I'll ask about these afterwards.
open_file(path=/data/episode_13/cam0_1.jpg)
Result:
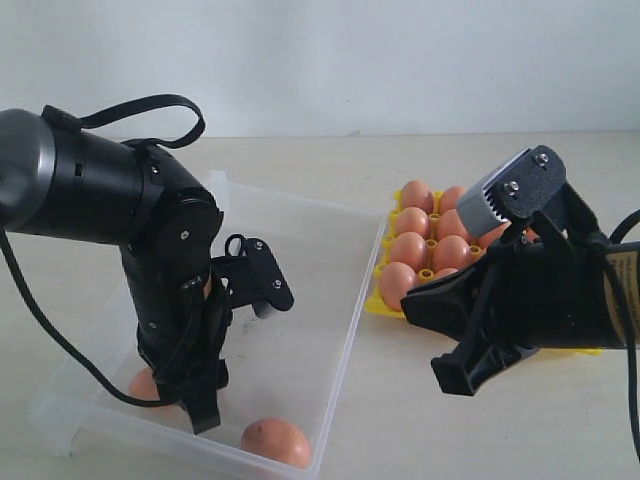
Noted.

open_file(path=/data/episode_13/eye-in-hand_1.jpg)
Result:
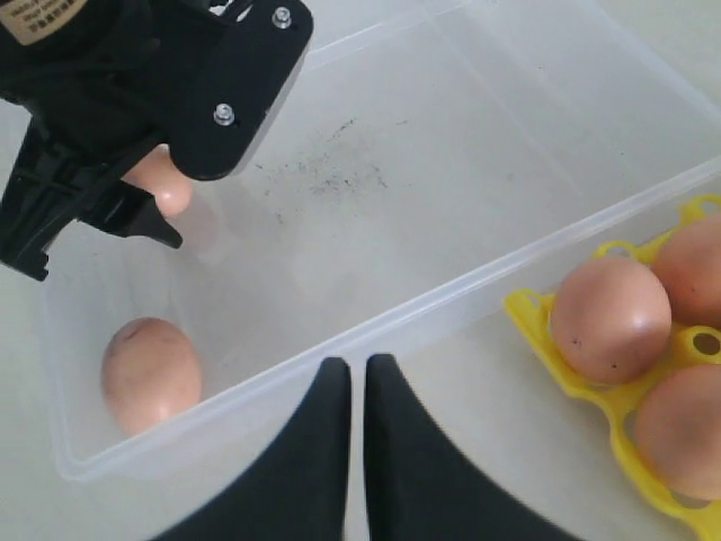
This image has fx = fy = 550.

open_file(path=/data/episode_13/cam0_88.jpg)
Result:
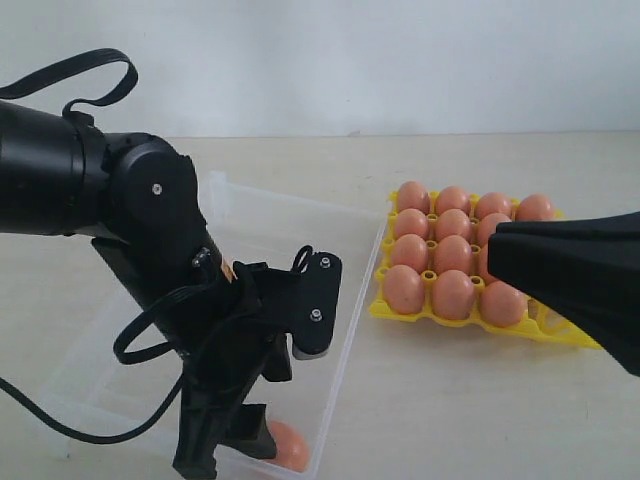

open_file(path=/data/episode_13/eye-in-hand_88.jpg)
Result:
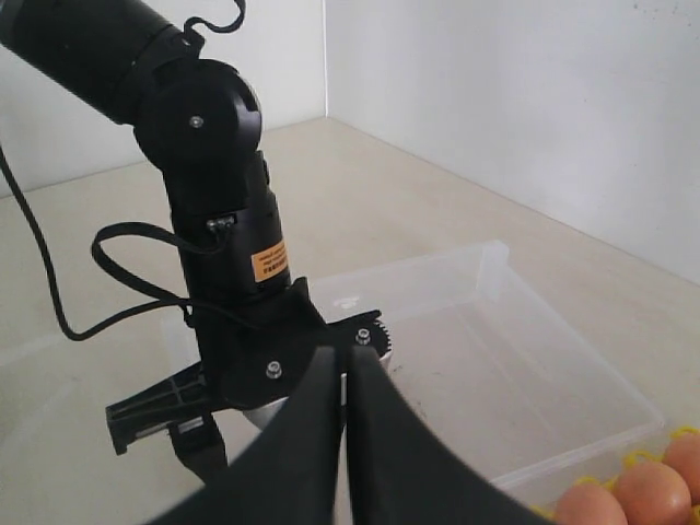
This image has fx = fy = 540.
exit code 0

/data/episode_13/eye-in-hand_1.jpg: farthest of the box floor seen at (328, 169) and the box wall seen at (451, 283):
the box floor
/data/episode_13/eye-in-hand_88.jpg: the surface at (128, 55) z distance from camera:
26cm
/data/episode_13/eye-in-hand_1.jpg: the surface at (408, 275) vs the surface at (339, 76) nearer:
the surface at (408, 275)
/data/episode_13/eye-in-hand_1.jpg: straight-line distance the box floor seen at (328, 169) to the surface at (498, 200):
11cm
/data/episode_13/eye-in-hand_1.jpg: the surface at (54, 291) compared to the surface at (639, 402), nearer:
the surface at (639, 402)
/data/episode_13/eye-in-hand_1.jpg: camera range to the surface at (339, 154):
36cm
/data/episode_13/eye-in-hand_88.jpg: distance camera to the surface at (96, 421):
47cm
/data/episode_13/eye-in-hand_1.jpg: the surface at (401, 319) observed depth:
29cm
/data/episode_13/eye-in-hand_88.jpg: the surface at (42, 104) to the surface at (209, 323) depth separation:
52cm
